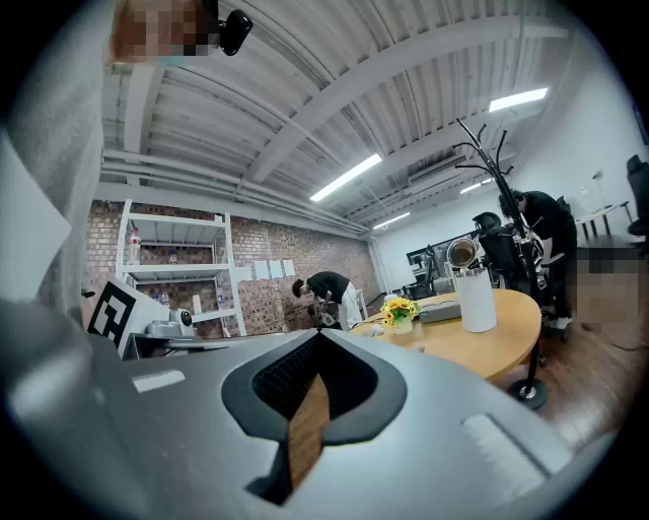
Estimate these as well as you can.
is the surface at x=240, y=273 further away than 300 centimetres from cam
No
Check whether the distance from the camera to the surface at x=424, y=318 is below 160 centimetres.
Yes
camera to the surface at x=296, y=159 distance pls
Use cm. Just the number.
215.8
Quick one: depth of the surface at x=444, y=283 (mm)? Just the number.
4004
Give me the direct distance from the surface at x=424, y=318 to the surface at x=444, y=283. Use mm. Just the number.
4760
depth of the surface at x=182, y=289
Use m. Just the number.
1.391
